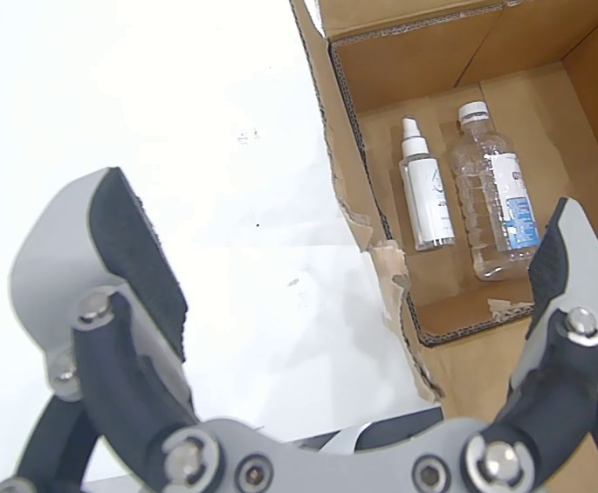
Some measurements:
Prompt: Quick check: how far is the white spray bottle at pixel (x=425, y=198) from the surface at (x=530, y=309)?
Response: I'd say 0.156 metres.

Prompt: I wonder if the white spray bottle at pixel (x=425, y=198) is further away from the camera than the surface at (x=482, y=11). (Y/N)
Response: Y

Prompt: What's the depth of the surface at (x=473, y=77) in this frame?
Response: The depth is 0.424 metres.

